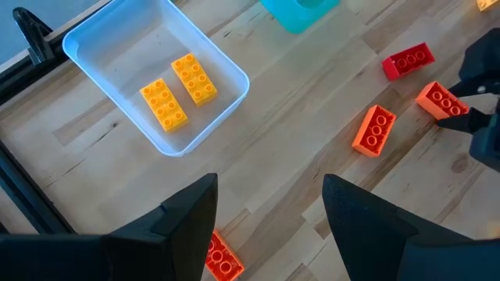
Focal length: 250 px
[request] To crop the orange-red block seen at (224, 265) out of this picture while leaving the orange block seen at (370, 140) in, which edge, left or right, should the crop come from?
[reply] left
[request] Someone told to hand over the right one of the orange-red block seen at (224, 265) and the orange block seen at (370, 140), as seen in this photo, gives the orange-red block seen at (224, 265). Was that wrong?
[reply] yes
